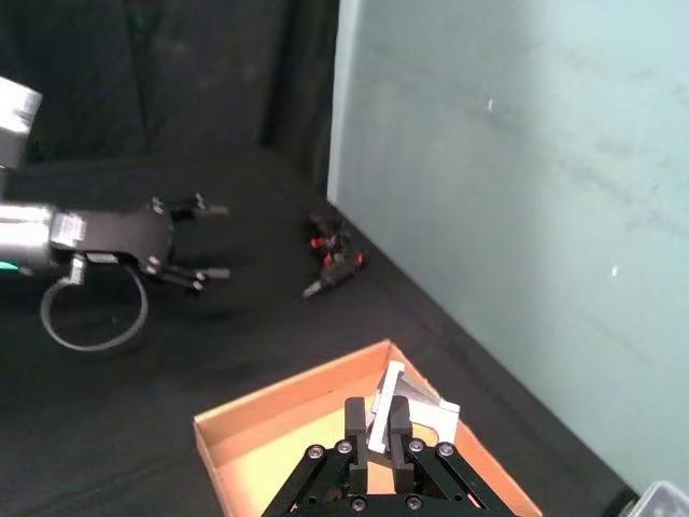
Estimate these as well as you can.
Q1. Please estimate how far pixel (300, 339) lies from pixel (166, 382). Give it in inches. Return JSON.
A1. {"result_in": 5.6}

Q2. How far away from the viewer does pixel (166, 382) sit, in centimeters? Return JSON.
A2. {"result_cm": 39.8}

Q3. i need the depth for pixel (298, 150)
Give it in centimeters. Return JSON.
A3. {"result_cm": 107.8}

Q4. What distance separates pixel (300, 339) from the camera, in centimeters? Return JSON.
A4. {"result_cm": 46.9}

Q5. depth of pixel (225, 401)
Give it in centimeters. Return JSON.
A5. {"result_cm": 39.3}

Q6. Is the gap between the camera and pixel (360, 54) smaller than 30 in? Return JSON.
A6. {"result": false}

